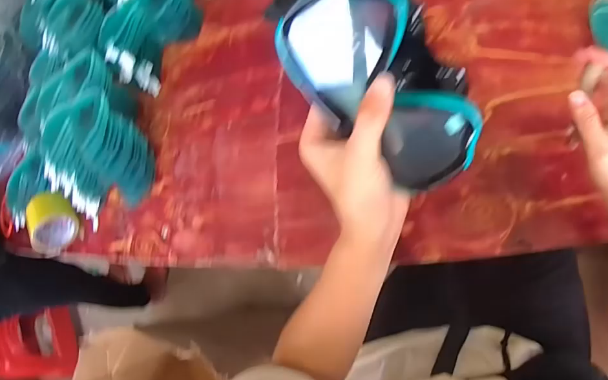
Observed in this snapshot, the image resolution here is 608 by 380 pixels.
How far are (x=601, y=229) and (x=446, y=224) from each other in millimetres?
178

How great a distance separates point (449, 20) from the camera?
17.35 inches

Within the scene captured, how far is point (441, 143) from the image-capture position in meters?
0.268

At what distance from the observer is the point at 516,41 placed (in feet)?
1.333

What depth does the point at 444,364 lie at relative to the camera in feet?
1.330

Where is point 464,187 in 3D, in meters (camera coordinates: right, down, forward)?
(0.171, -0.002, 0.401)

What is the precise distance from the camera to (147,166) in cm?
53.1

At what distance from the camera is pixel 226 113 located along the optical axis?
51.9 cm

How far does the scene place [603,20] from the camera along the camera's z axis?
1.126 feet

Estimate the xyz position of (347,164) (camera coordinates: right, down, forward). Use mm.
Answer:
(29, -17, 263)

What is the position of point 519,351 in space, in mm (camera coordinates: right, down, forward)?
(246, 206, 406)

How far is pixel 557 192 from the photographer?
0.366 m

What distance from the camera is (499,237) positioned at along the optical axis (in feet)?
1.236
